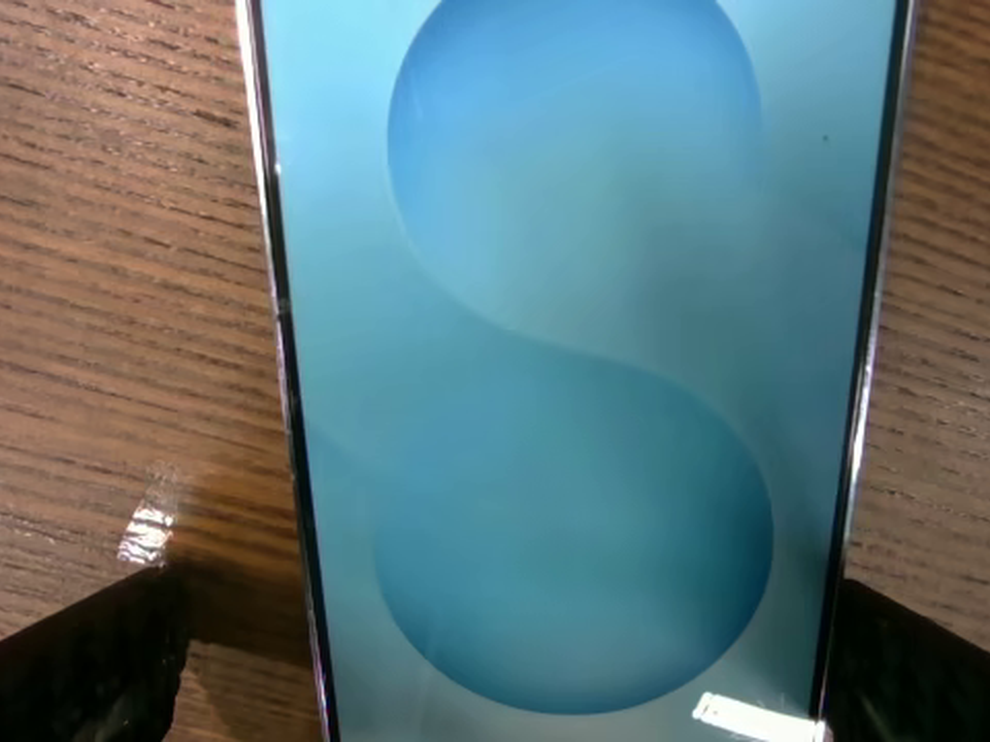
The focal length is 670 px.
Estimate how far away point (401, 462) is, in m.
0.09
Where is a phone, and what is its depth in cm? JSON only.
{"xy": [568, 372], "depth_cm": 8.2}
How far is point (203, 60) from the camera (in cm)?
7.8
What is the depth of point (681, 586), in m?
0.09
